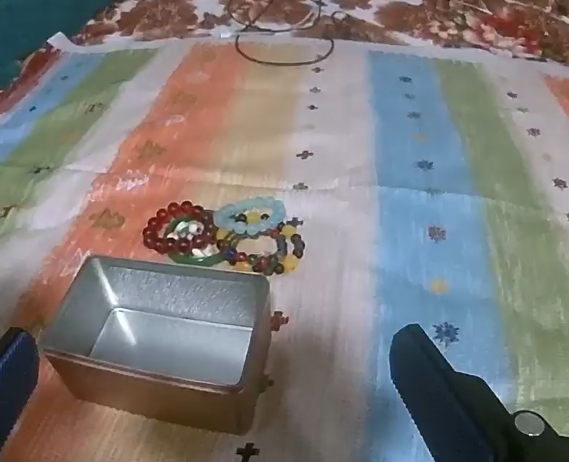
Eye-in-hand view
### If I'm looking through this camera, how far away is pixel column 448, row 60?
It's roughly 72.0 cm from the lens.

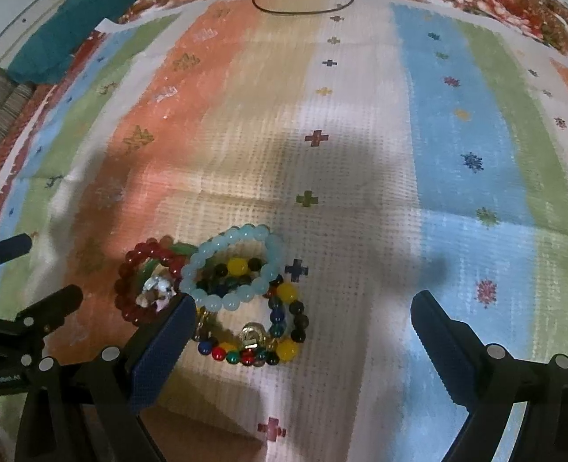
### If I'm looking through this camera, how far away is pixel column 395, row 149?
It's roughly 20.5 cm from the lens.

